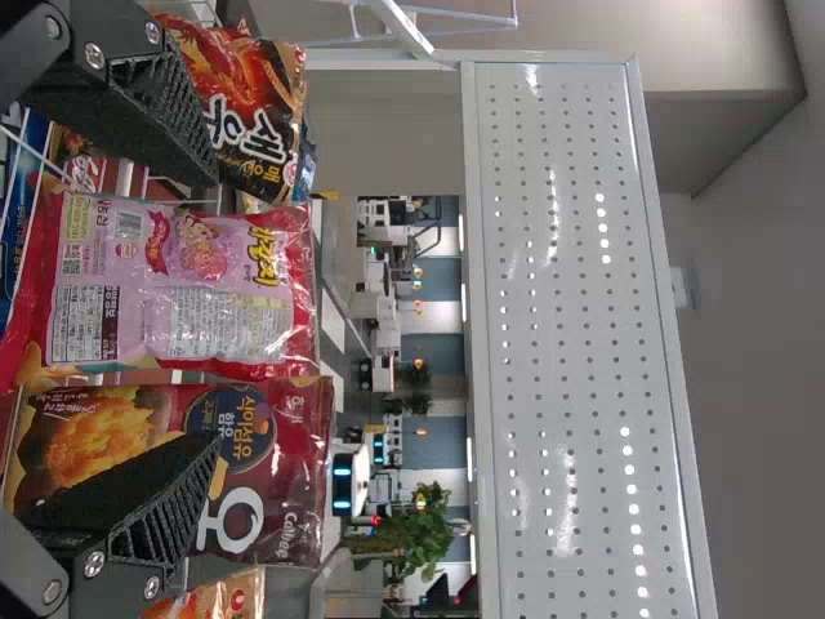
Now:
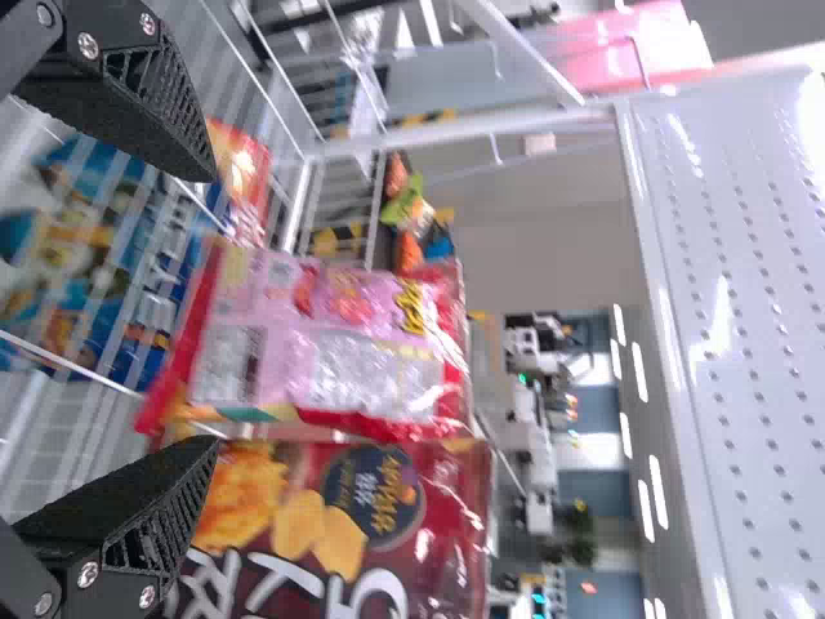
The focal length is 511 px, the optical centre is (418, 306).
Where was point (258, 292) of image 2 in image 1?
[108, 249]
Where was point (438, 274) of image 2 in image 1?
[290, 218]
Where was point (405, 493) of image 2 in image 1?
[260, 425]
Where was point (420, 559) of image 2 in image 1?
[274, 475]
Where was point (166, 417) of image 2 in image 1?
[21, 377]
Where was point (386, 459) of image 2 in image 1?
[244, 400]
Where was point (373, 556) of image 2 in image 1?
[233, 477]
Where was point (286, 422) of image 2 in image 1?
[144, 369]
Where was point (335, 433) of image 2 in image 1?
[195, 375]
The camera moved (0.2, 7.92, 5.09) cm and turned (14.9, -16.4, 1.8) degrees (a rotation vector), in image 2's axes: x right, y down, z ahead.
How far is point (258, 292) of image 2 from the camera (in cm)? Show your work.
Same point in image 1: (108, 249)
Lens distortion: small
With the camera's turn undone = (108, 249) rotated by (-14.9, 16.4, -1.8) degrees = (282, 389)
Disparity in y = 389 − 292 = 97 px
Pixels from centre = 389 − 306 = 83 px
Depth = (focal length × move down − pixels from centre × move ahead) ÷ disparity = (511 × 7.92 − 83 × 5.09) ÷ 97 = (4047.12 − 422.47) ÷ 97 = 3624.65 ÷ 97 = 37.4 cm
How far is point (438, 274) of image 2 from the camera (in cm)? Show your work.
Same point in image 1: (290, 218)
Lens distortion: small
With the camera's turn undone = (290, 218) rotated by (-14.9, 16.4, -1.8) degrees = (440, 355)
Disparity in y = 355 − 274 = 81 px
Pixels from centre = 355 − 306 = 49 px
Depth = (focal length × move down − pixels from centre × move ahead) ÷ disparity = (511 × 7.92 − 49 × 5.09) ÷ 81 = (4047.12 − 249.41) ÷ 81 = 3797.71 ÷ 81 = 46.9 cm
